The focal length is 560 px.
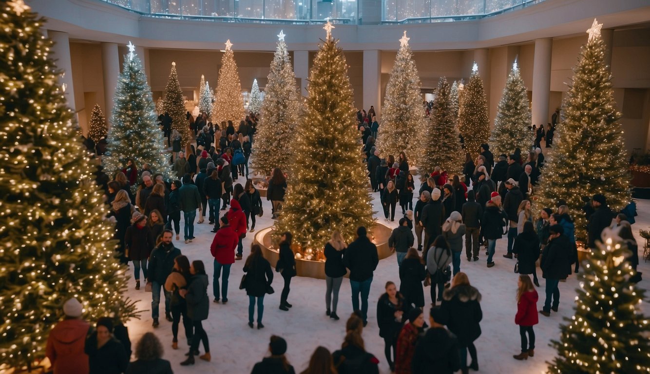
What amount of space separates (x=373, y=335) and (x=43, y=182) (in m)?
4.88

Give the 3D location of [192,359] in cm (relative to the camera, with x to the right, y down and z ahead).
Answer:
(-172, 223, 730)

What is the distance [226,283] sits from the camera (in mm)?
9367

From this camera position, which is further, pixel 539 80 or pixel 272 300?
pixel 539 80

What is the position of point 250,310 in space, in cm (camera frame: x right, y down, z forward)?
(-111, 184, 842)

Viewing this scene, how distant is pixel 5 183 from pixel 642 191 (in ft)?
61.0

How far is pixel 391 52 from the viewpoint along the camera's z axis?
124ft

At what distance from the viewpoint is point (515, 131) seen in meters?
20.9

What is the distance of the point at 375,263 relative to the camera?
8.44 metres

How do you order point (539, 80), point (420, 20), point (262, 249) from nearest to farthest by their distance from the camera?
point (262, 249)
point (539, 80)
point (420, 20)

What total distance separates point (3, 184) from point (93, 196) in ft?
3.31

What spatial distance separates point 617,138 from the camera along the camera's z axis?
12.1m

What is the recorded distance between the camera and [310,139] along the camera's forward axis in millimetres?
11078

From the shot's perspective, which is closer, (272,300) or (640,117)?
(272,300)

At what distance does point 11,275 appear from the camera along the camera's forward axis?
6.10 m

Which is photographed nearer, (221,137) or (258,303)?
(258,303)

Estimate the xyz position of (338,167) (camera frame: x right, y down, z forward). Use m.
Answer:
(0.26, -0.38, 10.99)

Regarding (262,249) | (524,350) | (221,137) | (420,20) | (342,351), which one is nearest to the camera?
(342,351)

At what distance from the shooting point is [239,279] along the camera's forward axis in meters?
10.6

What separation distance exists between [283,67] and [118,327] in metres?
14.9

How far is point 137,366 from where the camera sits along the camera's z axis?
4.86m

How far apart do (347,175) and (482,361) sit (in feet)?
15.4

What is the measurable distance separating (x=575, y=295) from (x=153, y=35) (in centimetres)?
2623
